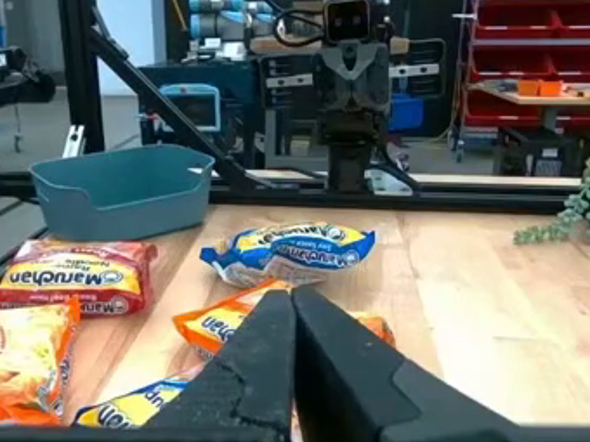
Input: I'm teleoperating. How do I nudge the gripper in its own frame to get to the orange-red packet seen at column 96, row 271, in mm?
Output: 129 mm to the left, 161 mm down and 343 mm forward
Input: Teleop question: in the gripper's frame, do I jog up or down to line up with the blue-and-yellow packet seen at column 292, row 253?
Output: down
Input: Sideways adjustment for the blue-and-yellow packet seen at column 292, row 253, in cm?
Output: 4.1 cm to the right
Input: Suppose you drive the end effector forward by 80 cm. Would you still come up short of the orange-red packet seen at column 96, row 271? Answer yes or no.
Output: no
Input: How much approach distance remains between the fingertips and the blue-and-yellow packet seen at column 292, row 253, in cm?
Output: about 34.5 cm
